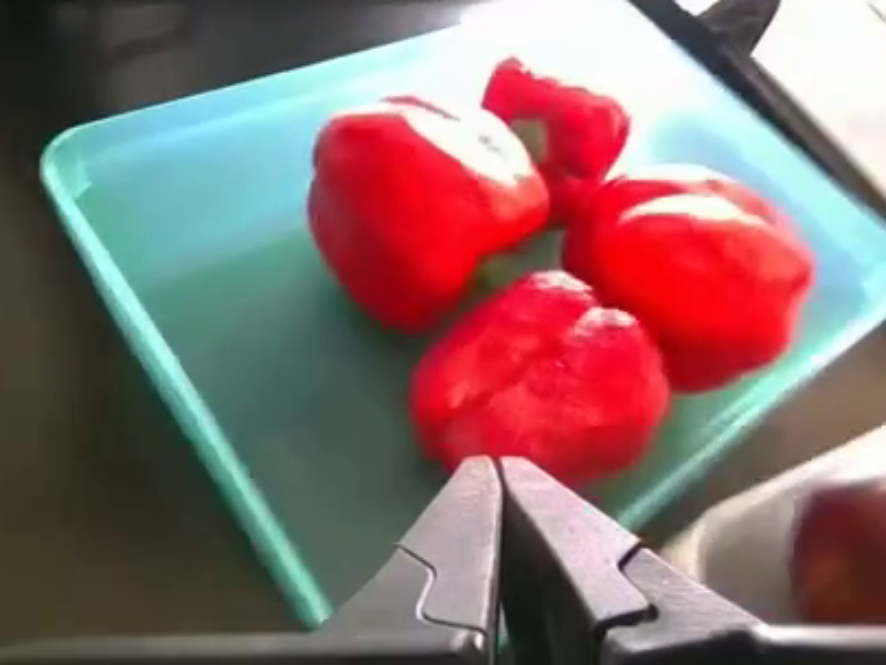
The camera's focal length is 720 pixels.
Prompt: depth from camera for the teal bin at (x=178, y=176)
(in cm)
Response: 29.4 centimetres, roughly.

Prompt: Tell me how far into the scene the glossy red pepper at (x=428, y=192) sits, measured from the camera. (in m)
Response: Somewhere near 0.243 metres.

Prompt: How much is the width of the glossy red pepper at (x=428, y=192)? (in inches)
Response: 3.3 inches

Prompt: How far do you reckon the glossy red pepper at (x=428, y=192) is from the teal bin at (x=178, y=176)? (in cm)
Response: Straight line: 11.8 centimetres.

